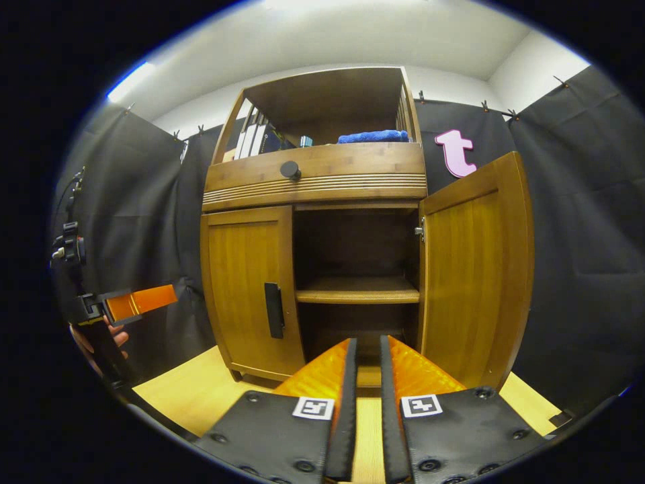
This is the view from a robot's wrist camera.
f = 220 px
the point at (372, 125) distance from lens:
83.1 cm
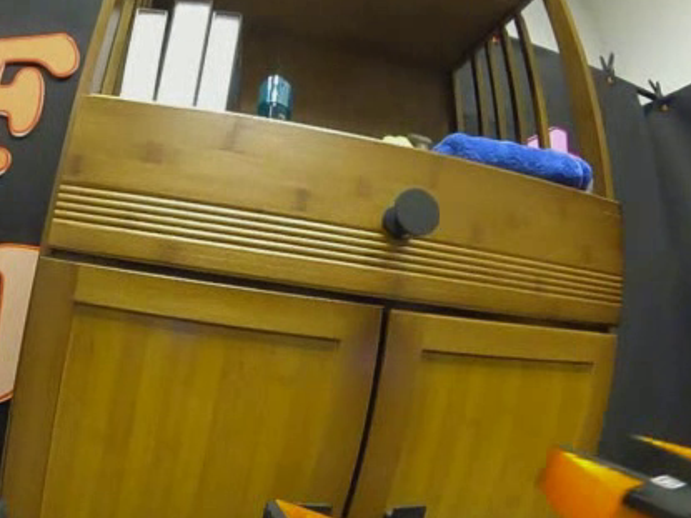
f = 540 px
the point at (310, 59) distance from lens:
80.0 cm
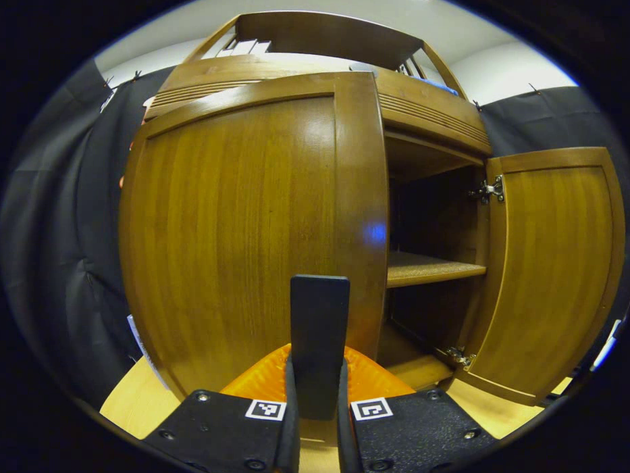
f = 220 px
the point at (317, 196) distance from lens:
15.4 cm
